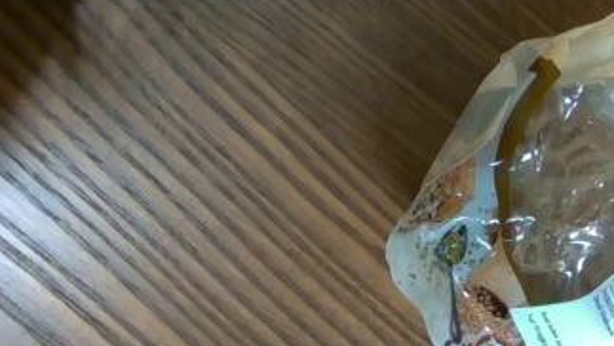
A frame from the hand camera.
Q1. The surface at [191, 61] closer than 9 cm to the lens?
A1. no

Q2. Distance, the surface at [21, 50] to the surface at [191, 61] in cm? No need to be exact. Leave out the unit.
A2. 5

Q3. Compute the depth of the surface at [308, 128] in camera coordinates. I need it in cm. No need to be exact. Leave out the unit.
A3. 19

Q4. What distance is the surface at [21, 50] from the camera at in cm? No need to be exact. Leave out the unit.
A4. 19

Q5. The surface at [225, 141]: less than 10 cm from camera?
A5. no

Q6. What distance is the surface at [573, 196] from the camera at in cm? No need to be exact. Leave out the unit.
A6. 15

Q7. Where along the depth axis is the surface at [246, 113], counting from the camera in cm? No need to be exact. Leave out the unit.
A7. 19

